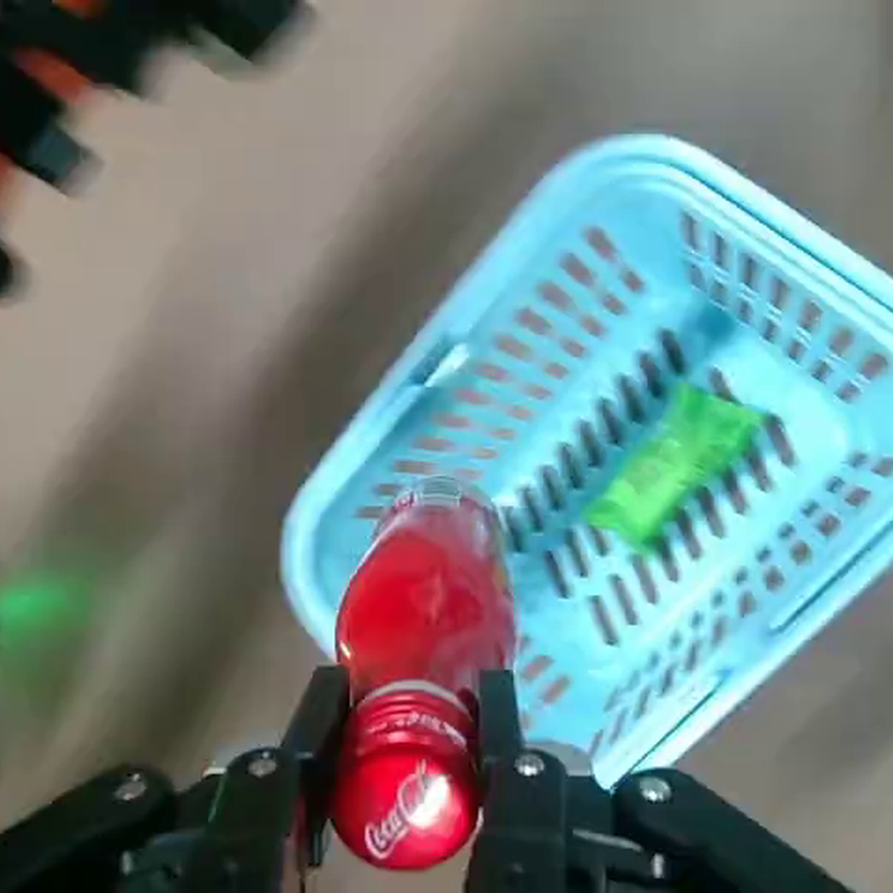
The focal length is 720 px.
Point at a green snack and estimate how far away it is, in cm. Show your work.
Position in the image: (704, 432)
Endpoints: (624, 538), (724, 400)
Size in pixels = √((724 − 624)² + (538 − 400)²) = 170 px
Real size ≈ 11.3 cm
Depth = focal length × real size ÷ size in pixels = 720 × 11.3 ÷ 170 = 47.9 cm
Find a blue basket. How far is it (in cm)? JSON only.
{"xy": [646, 270], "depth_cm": 46.3}
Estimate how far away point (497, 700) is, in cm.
13.1
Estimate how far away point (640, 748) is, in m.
0.338
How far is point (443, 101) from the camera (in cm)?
59.1
